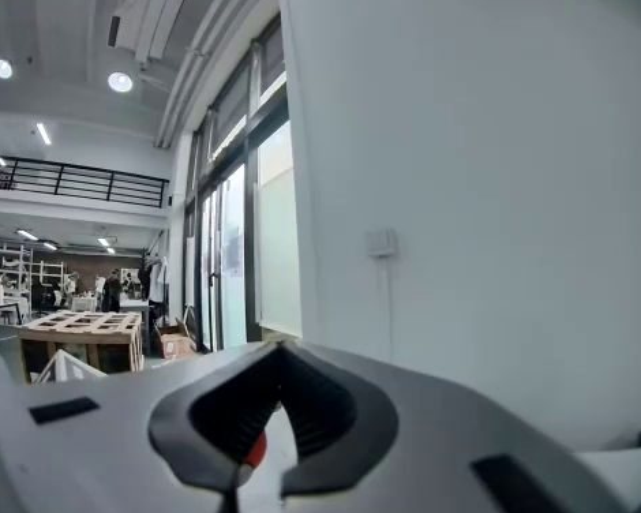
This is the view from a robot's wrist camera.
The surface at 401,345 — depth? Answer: 60.2 centimeters
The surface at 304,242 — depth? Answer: 85.8 centimeters
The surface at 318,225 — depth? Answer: 83.2 centimeters
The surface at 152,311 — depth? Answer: 277.2 centimeters
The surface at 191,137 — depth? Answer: 355.6 centimeters
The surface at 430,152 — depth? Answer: 54.4 centimeters
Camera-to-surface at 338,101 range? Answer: 75.4 centimeters
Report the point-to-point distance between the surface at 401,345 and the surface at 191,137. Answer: 516.8 centimeters
